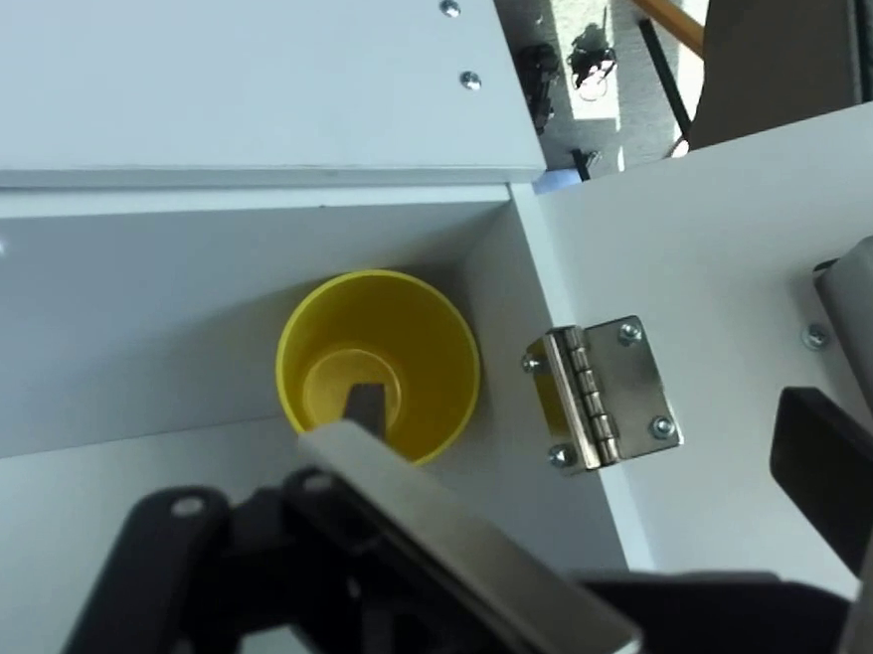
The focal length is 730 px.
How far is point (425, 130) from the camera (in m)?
0.233
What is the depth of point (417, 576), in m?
0.085
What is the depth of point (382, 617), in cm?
9.4
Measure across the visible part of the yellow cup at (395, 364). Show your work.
Actual size ≈ 7.6 cm
Edges: (282, 334), (478, 386)
Size in pixels = √((478 - 282)² + (386 - 334)²) = 203 px
